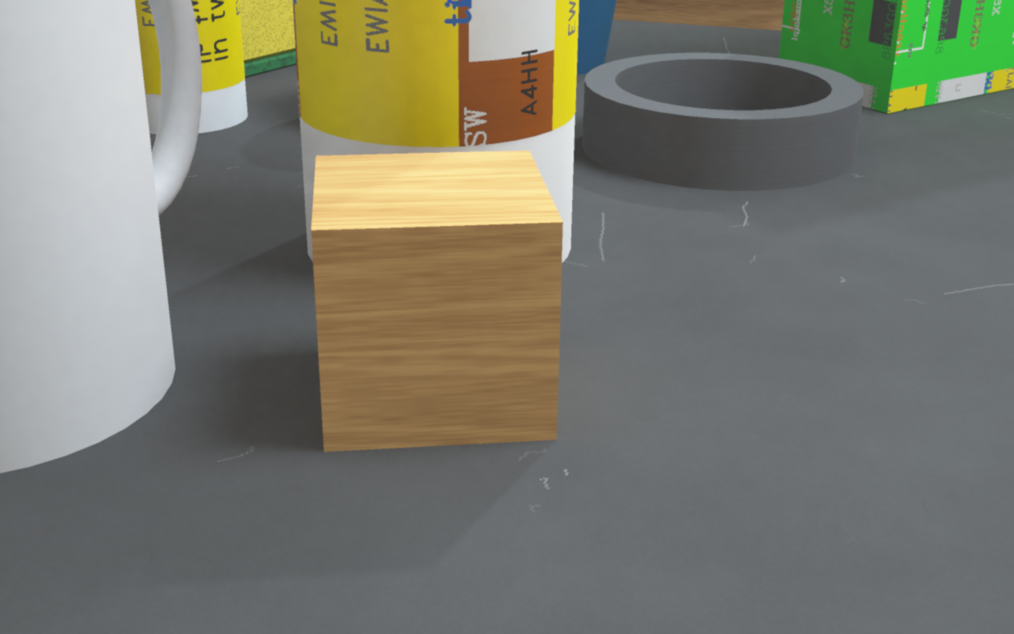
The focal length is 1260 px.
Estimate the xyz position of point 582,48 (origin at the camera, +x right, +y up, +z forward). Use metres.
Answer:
(0.033, 0.118, 0.552)

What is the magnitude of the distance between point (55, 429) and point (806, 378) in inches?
6.41

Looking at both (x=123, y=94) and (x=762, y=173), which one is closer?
(x=123, y=94)

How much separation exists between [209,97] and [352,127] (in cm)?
16.6

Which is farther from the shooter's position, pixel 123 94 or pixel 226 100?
pixel 226 100

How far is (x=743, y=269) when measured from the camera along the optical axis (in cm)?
34.8

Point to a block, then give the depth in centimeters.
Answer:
(436, 299), 24.5 centimeters

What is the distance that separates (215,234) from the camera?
370 millimetres

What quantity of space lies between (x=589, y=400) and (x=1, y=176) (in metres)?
0.128

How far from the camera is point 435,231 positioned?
239 mm

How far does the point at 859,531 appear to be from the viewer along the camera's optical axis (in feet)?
0.759

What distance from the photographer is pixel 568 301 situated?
0.327m

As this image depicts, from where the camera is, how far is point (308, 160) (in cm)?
33.7

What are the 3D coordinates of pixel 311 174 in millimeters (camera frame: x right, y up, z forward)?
(-52, 38, 337)

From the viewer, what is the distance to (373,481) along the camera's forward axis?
0.245 meters

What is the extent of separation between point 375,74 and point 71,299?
0.100 meters

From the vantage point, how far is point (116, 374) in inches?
10.17
